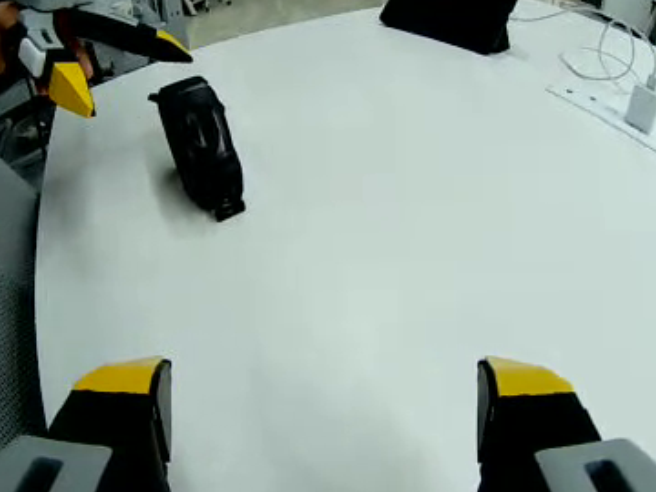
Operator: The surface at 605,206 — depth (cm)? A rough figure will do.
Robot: Somewhere near 26 cm.
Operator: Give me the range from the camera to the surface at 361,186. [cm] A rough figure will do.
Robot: 30 cm.
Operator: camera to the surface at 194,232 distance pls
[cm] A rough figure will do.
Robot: Estimated at 27 cm.
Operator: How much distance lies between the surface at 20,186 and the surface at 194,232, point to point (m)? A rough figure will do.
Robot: They're about 0.21 m apart.
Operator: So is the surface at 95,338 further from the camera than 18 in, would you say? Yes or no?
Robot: no
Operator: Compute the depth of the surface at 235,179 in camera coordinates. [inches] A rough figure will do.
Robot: It's roughly 11 in from the lens.
